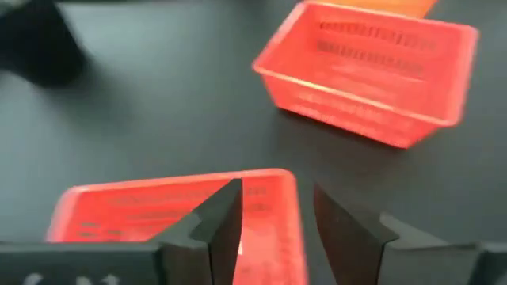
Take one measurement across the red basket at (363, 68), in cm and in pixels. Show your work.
Real size ≈ 15.8 cm
Edge pixels: (260, 55), (465, 92)
Size in the image = √((465 - 260)² + (92 - 55)²) = 208 px
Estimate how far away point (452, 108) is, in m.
0.175
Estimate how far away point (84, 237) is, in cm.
16.7
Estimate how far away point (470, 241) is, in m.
0.183
